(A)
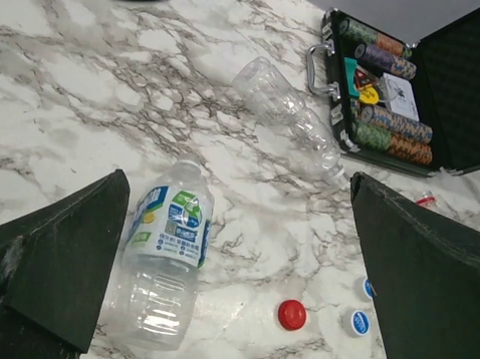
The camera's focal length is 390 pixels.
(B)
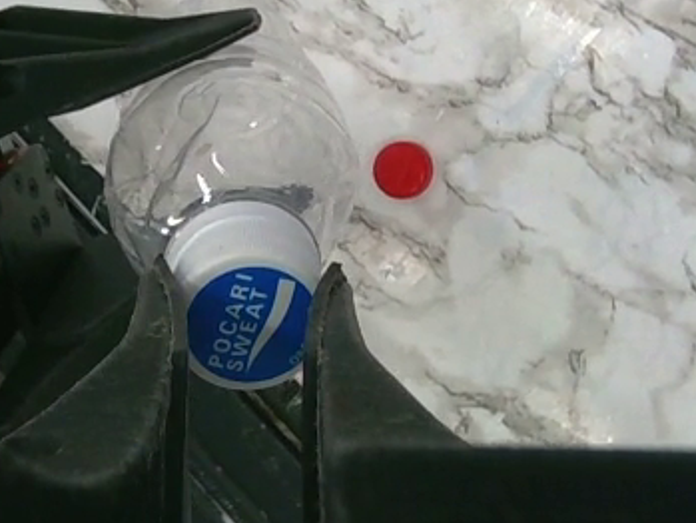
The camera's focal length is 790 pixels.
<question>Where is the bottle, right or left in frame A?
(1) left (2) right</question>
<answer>1</answer>
